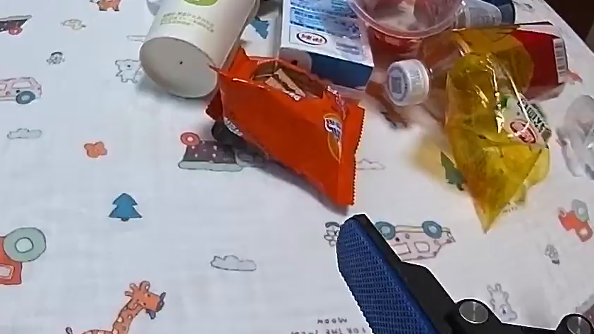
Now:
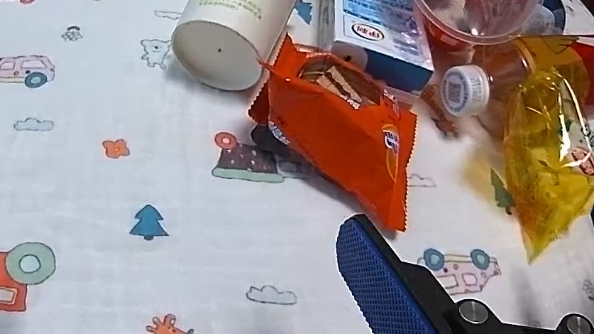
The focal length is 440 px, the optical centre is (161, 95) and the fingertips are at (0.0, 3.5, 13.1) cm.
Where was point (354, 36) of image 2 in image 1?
[298, 42]
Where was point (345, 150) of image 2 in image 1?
[292, 137]
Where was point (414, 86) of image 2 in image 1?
[358, 82]
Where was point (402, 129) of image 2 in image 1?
[348, 120]
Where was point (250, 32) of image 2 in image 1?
[205, 44]
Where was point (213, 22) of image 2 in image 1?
[172, 37]
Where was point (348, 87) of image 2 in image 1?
[294, 85]
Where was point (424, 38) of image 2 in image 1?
[365, 39]
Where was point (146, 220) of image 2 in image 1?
[122, 206]
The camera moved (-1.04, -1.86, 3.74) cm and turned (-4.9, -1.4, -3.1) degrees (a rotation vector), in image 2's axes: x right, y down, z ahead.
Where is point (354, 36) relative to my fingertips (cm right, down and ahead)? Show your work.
Match in image 1: (298, 42)
Lens distortion: too large to triangulate
Depth ≈ 22.4 cm
Right of the camera ≈ 10.6 cm
Down from the camera ≈ -3.2 cm
Offset = (right, down, depth) - fingertips = (10.6, -3.2, 22.4) - (0.0, 3.5, 13.1) = (10.6, -6.7, 9.3) cm
Would closing now pinch that exact spot? no
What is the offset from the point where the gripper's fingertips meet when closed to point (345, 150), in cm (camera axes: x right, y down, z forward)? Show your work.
Match in image 1: (292, 137)
Lens distortion: too large to triangulate
Depth ≈ 18.8 cm
Right of the camera ≈ 8.5 cm
Down from the camera ≈ 2.5 cm
Offset = (right, down, depth) - fingertips = (8.5, 2.5, 18.8) - (0.0, 3.5, 13.1) = (8.5, -1.0, 5.7) cm
Would closing now pinch that exact spot? no
